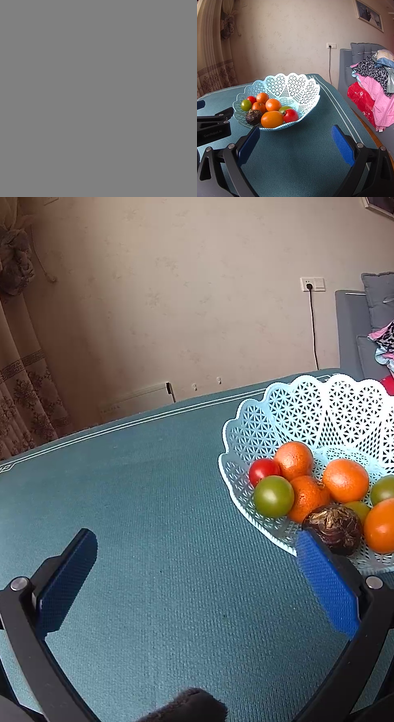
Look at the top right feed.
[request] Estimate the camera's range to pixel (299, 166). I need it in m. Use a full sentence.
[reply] The estimated depth of pixel (299, 166) from the camera is 0.120 metres.
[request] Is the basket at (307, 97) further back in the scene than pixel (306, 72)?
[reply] No.
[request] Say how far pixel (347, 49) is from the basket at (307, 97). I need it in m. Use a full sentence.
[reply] The real-world distance between pixel (347, 49) and the basket at (307, 97) is approximately 1.514 metres.
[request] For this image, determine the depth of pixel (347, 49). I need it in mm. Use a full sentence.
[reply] Looking through the camera, pixel (347, 49) is about 1216 millimetres away.
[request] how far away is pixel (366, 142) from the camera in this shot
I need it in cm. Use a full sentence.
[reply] Measured from the camera, pixel (366, 142) is 13.4 centimetres away.
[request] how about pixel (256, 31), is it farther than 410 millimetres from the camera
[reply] Yes.
